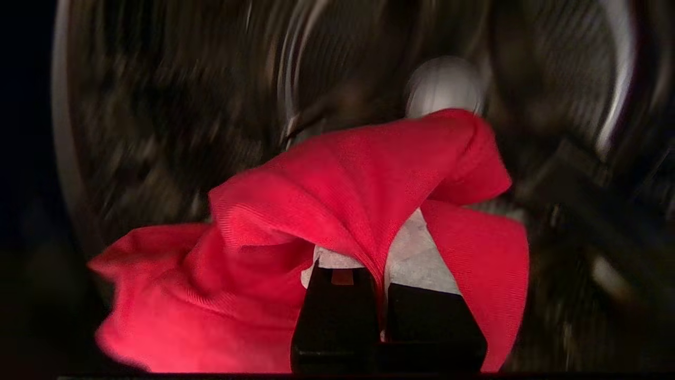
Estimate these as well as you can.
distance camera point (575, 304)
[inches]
15.7 inches

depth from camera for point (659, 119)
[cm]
40.1 centimetres

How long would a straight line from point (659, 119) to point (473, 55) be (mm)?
229 millimetres

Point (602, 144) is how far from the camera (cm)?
45.3 centimetres

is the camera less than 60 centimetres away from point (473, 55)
yes

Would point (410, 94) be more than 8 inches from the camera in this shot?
yes

